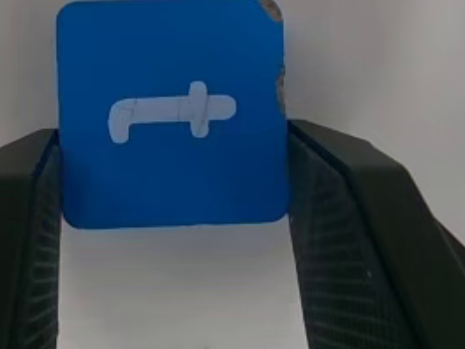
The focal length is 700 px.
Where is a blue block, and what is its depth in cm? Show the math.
Location: (169, 81)
Endpoints: (58, 115), (282, 107)
Size in pixels = √((282 − 58)² + (115 − 107)²) = 224 px
Actual size ≈ 3.0 cm
Depth = focal length × actual size ÷ size in pixels = 700 × 3.0 ÷ 224 = 9.4 cm
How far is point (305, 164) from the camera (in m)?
0.087
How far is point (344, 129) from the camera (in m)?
0.110
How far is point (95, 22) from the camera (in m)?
0.094
